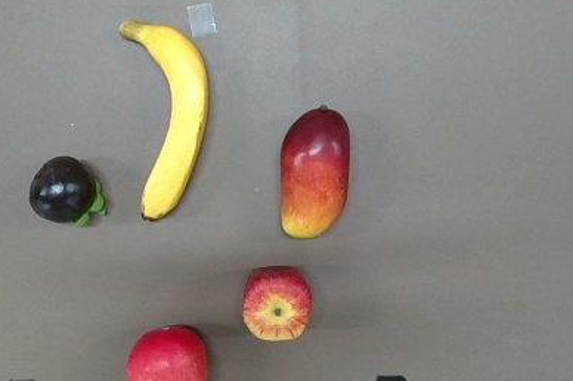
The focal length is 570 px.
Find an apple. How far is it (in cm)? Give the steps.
Location: (276, 297)
Opposite edges: (276, 266), (276, 340)
Size in the image = 340 - 266 = 74 px
True size ≈ 6.6 cm
Distance from the camera = focal length · true size / size in the image = 570 · 6.6 / 74 = 50.8 cm
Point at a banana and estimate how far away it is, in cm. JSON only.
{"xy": [169, 46], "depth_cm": 52.5}
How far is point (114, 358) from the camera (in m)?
0.587
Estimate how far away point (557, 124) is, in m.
0.546
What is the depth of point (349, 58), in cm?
54.8
